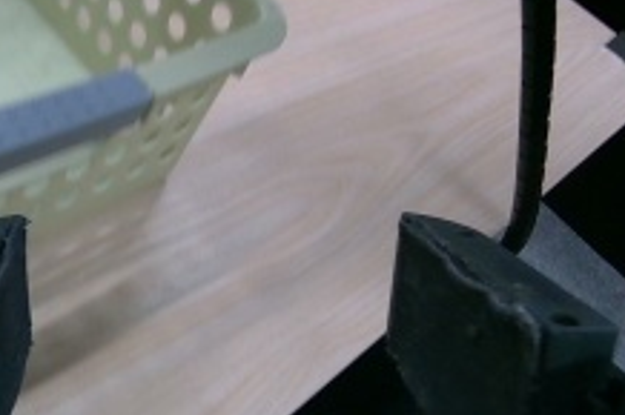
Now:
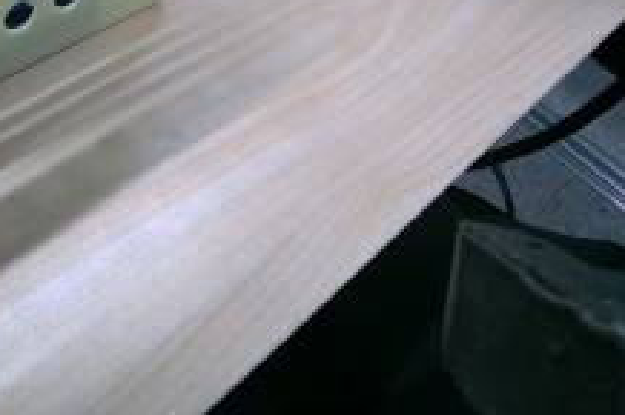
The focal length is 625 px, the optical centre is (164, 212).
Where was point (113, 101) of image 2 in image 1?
[124, 257]
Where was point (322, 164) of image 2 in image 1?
[278, 320]
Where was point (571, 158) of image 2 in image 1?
hidden
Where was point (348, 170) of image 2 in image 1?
[297, 326]
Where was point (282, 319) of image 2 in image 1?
out of view
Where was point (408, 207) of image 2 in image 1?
[340, 360]
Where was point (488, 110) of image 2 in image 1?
hidden
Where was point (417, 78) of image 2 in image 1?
[356, 253]
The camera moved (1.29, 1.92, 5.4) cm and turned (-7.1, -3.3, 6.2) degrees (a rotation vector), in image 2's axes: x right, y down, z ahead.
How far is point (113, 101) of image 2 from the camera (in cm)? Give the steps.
Match in image 1: (124, 257)
Lens distortion: small
Without the rotation = (124, 257) rotated by (7.1, 3.3, -6.2) degrees = (161, 182)
Shift in y = 182 - 101 = 81 px
Pixels from centre = 182 - 212 = -30 px
Depth = (focal length * move down - pixels from centre * move ahead) / shift = (625 * 1.92 - (-30) * 5.4) / 81 = (1200 - (-162)) / 81 = 1362 / 81 = 16.8 cm
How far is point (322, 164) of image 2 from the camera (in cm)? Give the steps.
Match in image 1: (278, 320)
Lens distortion: small
Without the rotation = (278, 320) rotated by (7.1, 3.3, -6.2) degrees = (321, 228)
Shift in y = 228 - 164 = 64 px
Pixels from centre = 228 - 212 = 16 px
Depth = (focal length * move down - pixels from centre * move ahead) / shift = (625 * 1.92 - 16 * 5.4) / 64 = (1200 - 86.4) / 64 = 1113.6 / 64 = 17.4 cm
